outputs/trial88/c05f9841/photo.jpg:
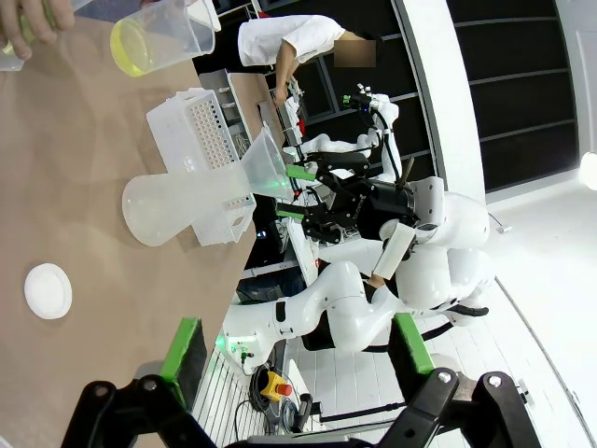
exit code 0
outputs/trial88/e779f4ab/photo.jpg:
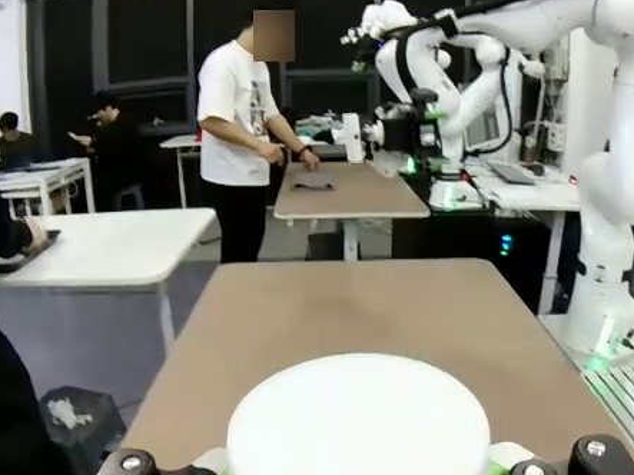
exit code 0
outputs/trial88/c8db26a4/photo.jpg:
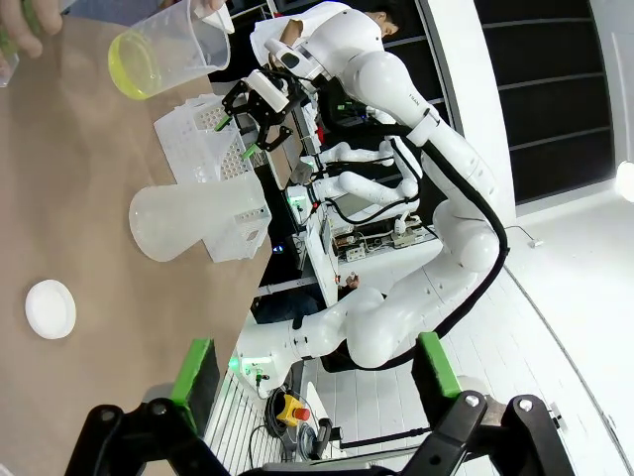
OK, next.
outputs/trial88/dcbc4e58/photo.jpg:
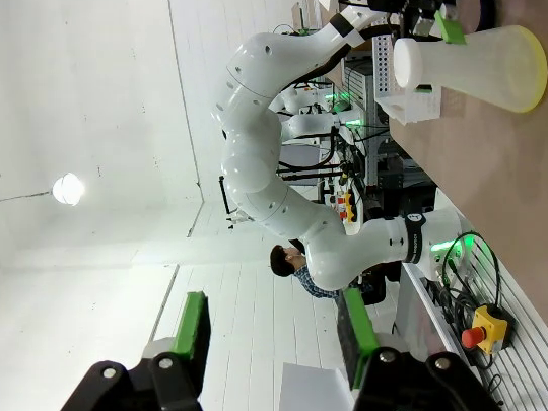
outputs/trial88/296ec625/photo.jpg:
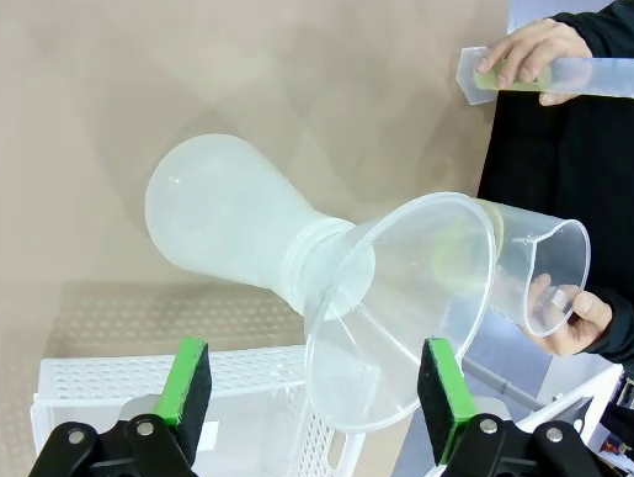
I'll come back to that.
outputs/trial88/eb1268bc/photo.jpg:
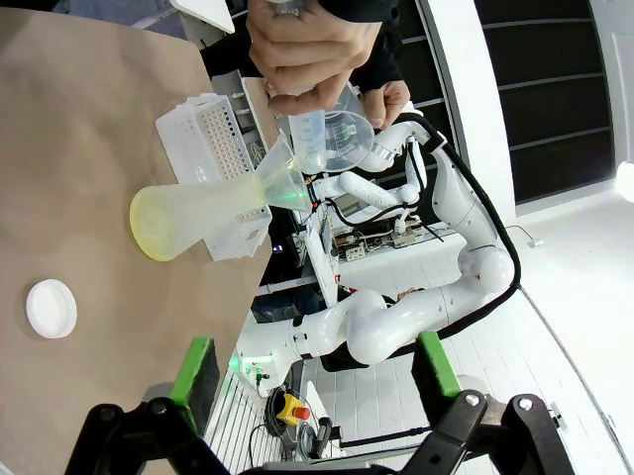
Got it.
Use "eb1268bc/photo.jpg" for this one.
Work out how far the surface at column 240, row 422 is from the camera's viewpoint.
Close to 80.2 centimetres.
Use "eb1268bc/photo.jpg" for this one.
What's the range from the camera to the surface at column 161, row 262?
I'd estimate 46.1 centimetres.
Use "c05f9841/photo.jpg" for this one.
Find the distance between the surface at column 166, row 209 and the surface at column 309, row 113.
484.1 centimetres
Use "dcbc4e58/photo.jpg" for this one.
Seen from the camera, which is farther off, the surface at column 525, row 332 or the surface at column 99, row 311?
I'd go with the surface at column 99, row 311.
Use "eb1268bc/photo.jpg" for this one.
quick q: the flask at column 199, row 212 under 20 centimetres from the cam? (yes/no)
No.
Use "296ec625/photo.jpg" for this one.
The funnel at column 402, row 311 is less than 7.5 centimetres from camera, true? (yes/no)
No.
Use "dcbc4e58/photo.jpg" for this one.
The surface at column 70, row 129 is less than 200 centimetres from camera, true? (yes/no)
No.
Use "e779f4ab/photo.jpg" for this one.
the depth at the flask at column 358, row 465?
8.9 centimetres or so.
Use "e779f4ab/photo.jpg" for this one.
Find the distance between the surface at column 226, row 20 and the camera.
It's roughly 468.0 centimetres from the lens.
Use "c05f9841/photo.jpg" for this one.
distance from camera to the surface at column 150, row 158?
Its depth is about 51.6 centimetres.
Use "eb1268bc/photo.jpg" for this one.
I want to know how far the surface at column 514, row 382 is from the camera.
The depth is 260.7 centimetres.
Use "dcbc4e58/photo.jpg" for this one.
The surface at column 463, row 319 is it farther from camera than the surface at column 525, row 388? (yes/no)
Yes.
